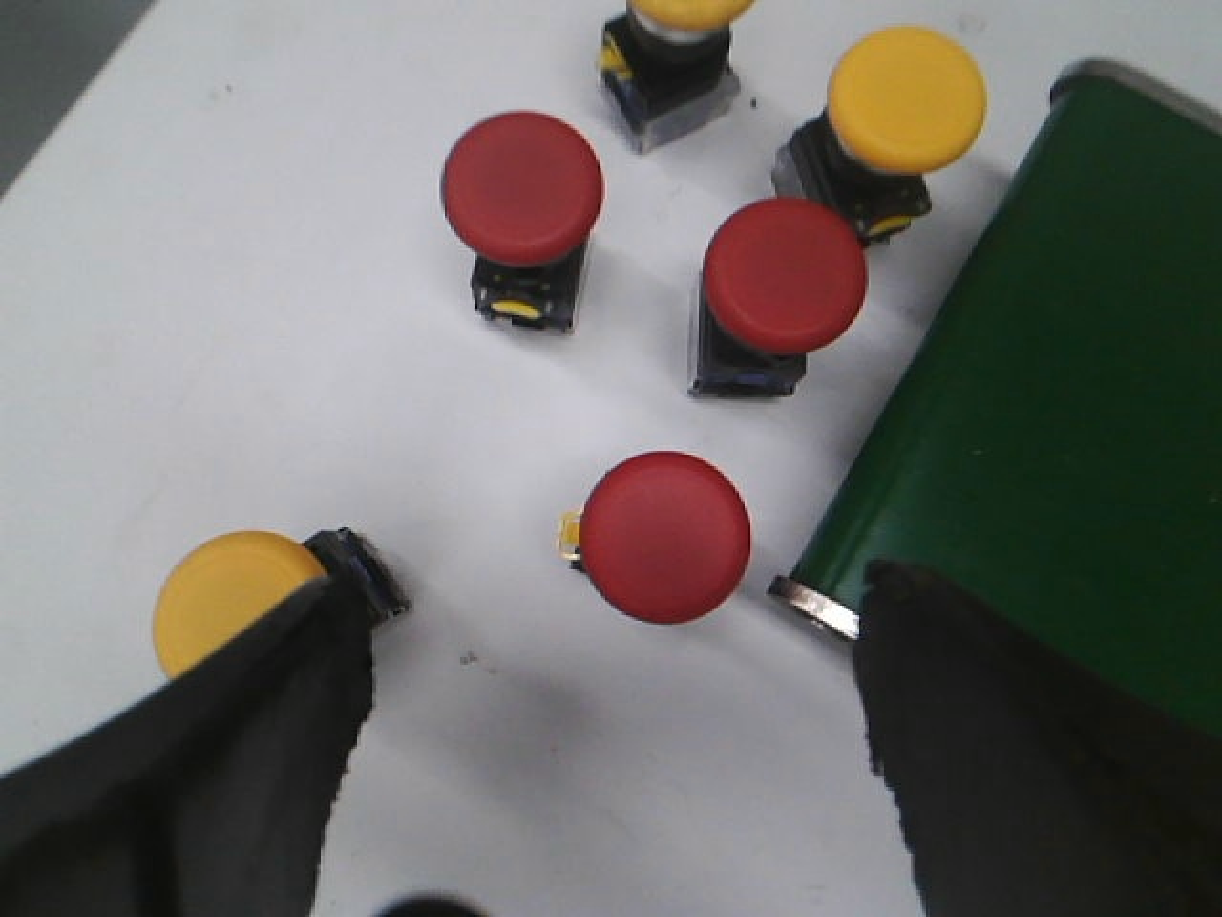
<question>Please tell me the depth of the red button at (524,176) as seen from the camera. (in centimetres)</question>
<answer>22.0 cm</answer>
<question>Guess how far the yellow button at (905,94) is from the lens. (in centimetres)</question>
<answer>22.7 cm</answer>
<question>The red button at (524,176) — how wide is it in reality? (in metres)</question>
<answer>0.037 m</answer>
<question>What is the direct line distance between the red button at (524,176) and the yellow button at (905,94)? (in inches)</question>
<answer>3.7 in</answer>
